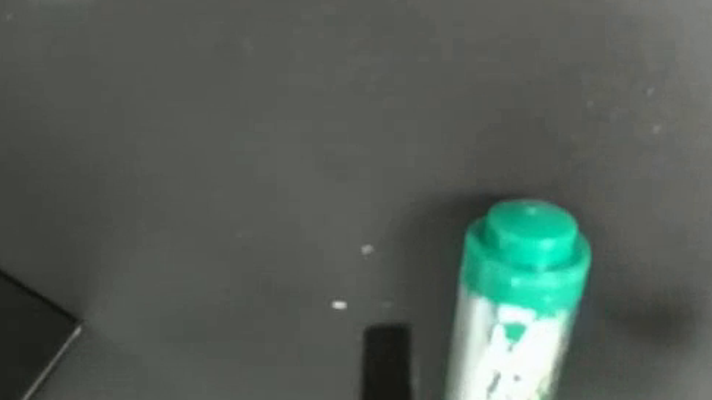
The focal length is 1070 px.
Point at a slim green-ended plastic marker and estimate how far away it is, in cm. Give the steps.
Position in the image: (528, 248)
Edge pixels: (452, 351), (557, 378)
Size in pixels = √((557 − 452)² + (378 − 351)²) = 108 px
Actual size ≈ 1.8 cm
Distance from the camera = focal length × actual size ÷ size in pixels = 1070 × 1.8 ÷ 108 = 17.8 cm
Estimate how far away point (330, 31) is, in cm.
17.2
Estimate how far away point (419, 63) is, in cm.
17.2
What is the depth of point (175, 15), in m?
0.175
